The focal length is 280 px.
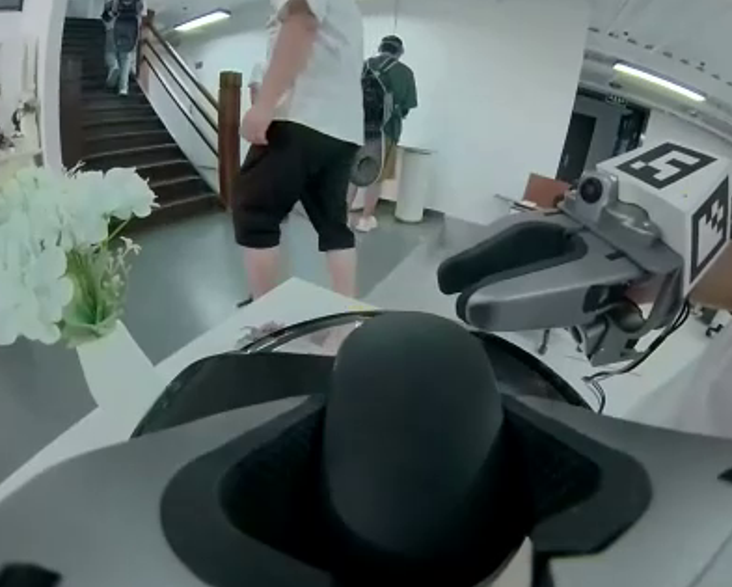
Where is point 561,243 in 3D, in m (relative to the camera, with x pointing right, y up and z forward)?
(0.130, 0.032, 0.159)

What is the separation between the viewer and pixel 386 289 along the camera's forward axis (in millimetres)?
1837

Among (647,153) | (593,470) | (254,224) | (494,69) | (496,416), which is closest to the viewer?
(593,470)

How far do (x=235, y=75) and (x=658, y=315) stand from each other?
2986mm

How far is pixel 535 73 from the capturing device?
1.89 metres

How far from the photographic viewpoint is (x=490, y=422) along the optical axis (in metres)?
0.09

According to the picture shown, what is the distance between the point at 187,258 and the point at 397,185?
2160mm

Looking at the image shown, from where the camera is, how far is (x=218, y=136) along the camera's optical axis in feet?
7.42

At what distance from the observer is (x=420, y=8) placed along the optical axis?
2.01 m

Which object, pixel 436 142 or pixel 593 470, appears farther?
pixel 436 142

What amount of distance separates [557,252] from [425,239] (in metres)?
2.31

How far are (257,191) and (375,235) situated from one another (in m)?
1.55

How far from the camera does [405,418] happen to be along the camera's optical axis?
0.308 feet

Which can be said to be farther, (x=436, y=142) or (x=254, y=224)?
(x=436, y=142)

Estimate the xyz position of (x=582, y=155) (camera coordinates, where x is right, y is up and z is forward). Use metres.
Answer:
(4.122, 2.609, 4.046)

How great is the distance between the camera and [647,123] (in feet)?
9.26

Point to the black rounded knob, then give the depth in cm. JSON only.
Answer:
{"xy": [414, 403], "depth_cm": 9.8}

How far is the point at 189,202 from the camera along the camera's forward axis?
91.20 inches
